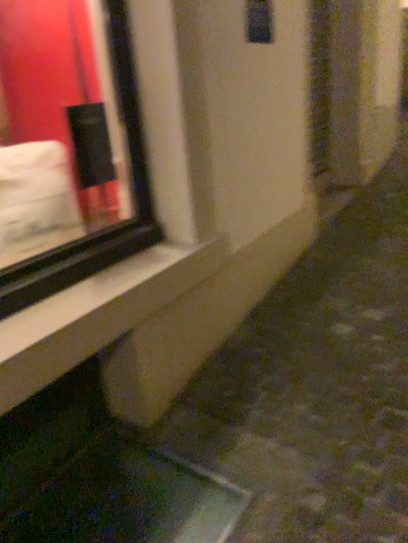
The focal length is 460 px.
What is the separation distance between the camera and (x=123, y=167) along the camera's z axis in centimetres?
187

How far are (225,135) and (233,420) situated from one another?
4.13 ft

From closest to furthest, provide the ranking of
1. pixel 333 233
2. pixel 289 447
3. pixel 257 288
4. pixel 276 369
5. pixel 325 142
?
pixel 289 447, pixel 276 369, pixel 257 288, pixel 333 233, pixel 325 142

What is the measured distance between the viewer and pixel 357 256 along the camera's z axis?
2.89 m

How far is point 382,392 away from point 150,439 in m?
0.94

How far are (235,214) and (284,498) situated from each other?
4.38 feet

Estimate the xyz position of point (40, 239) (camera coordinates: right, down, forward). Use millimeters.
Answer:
(-597, -95, 1682)

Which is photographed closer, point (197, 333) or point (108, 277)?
point (108, 277)

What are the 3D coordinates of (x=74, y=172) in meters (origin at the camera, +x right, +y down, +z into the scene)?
(-0.57, -0.42, 2.04)

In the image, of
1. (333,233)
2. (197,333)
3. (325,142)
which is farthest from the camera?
(325,142)

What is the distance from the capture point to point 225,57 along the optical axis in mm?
2045

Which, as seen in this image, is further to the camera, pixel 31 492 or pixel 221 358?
pixel 221 358

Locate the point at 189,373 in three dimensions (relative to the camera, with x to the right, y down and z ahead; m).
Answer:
(-0.06, 0.49, 2.06)

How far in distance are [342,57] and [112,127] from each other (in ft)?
8.89

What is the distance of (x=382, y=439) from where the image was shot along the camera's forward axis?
1.64 m

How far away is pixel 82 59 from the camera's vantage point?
1877 millimetres

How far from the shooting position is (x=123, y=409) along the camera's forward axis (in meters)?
1.78

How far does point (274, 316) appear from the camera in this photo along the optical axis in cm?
239

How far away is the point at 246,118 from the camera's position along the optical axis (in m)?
2.29

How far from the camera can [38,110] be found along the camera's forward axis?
2.14 m

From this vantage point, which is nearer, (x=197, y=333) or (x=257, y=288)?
(x=197, y=333)

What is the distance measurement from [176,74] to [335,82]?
8.29 ft

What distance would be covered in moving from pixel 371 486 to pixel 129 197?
1.38m
